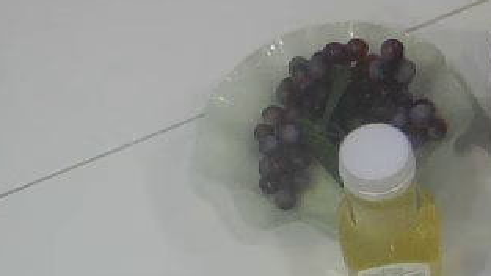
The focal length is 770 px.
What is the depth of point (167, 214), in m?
0.68
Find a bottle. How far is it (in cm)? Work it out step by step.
Position in the image: (388, 215)
Opposite edges: (339, 235), (441, 230)
Span in the image = sqrt((441 - 339)^2 + (235 - 230)^2) = 102 px
Actual span ≈ 6.0 cm
Distance = focal length * actual span / span in the image = 770 * 6.0 / 102 = 45.3 cm
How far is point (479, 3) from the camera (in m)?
0.72
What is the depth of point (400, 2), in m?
0.75
